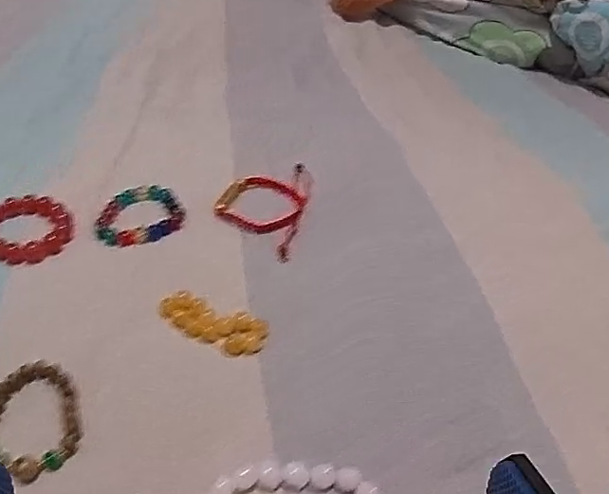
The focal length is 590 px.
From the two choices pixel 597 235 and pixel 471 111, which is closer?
pixel 597 235

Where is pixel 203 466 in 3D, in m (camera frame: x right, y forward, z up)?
(-0.045, 0.249, -0.099)

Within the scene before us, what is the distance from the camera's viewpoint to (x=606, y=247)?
0.429 meters

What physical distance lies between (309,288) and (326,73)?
0.418 metres

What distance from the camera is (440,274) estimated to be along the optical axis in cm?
37.9

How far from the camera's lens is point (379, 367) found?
308 millimetres

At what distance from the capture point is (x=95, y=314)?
317 millimetres

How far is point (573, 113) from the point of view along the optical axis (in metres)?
0.693

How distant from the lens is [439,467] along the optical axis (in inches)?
10.23

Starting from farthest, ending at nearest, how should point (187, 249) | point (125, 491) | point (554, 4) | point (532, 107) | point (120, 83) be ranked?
point (554, 4), point (532, 107), point (120, 83), point (187, 249), point (125, 491)

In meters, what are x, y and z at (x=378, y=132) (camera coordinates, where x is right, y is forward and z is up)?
(0.072, 0.555, 0.111)

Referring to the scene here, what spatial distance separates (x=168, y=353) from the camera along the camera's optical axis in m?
0.300

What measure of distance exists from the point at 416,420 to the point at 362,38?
0.691 m

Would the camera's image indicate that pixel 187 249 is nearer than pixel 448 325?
No

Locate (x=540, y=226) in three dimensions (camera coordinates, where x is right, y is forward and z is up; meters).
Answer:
(0.188, 0.441, 0.019)

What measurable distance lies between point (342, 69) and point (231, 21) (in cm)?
23.6

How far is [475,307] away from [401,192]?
0.447 ft

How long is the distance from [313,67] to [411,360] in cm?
49.3

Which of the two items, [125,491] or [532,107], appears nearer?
[125,491]

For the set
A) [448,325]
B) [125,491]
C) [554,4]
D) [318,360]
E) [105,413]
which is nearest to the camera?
[125,491]

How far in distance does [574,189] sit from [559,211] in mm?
57

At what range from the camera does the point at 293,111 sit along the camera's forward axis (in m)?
0.584

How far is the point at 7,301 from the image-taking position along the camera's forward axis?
31.6 centimetres
